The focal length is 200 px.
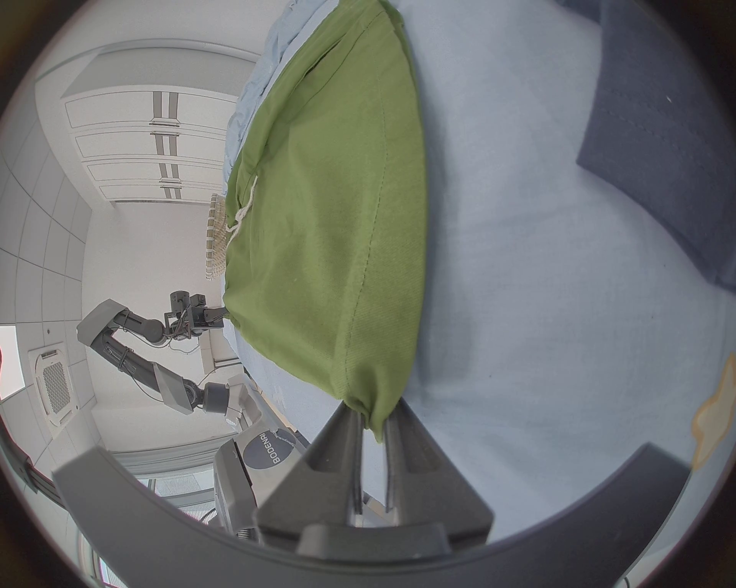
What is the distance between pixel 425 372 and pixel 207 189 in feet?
8.521

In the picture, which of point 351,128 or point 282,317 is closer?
point 351,128

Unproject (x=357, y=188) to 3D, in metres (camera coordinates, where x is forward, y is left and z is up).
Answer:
(0.092, 0.005, 0.053)

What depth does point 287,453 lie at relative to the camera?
0.197m

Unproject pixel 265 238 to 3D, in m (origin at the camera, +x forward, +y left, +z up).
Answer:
(0.200, 0.112, 0.062)

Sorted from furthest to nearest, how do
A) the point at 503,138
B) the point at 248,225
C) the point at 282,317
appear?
the point at 248,225 → the point at 282,317 → the point at 503,138

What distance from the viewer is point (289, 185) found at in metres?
0.160

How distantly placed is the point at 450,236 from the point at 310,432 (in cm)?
19.7

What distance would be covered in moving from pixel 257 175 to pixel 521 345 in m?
0.324

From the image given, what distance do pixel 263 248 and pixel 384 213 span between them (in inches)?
6.85

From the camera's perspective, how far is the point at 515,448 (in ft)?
0.151

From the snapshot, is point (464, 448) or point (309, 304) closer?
point (464, 448)

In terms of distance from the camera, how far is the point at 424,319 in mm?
74

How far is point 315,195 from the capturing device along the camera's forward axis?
0.109 metres

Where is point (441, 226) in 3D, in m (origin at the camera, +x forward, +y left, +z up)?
(0.067, -0.027, 0.025)

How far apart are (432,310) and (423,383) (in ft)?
0.099

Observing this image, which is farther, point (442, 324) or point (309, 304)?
point (309, 304)

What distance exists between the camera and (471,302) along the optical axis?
0.061 m

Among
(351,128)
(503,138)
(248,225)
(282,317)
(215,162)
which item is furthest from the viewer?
(215,162)

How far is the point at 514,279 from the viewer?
0.164 feet

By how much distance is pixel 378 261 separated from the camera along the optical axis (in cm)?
7.8

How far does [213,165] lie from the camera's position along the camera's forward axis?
1.311 meters

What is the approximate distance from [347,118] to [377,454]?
0.671ft
